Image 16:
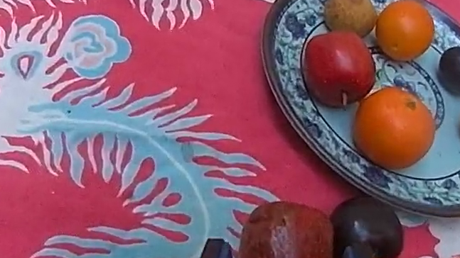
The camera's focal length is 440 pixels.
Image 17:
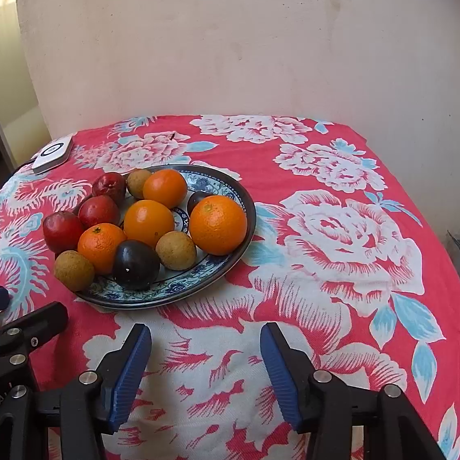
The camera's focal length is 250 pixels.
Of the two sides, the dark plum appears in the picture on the left.
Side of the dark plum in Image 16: right.
